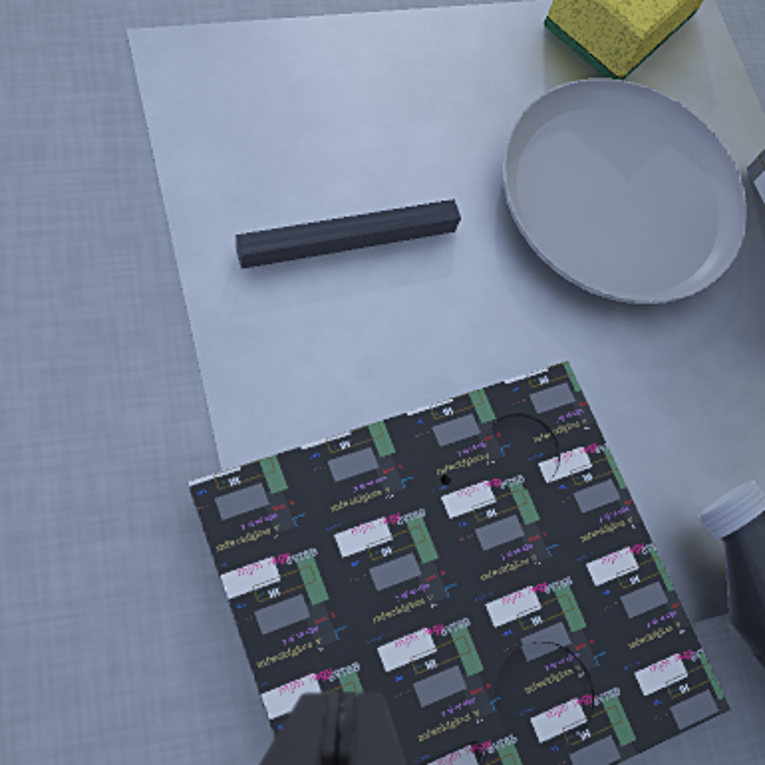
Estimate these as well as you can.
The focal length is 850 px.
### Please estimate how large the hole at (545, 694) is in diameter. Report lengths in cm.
4.5 centimeters.

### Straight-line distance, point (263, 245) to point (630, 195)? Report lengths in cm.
21.0 centimeters.

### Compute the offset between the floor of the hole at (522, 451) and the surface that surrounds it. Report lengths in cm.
0.3 centimeters.

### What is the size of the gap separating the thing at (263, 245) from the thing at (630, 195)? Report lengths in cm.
2.8 centimeters.

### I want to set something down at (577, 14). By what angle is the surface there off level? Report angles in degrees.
90°.

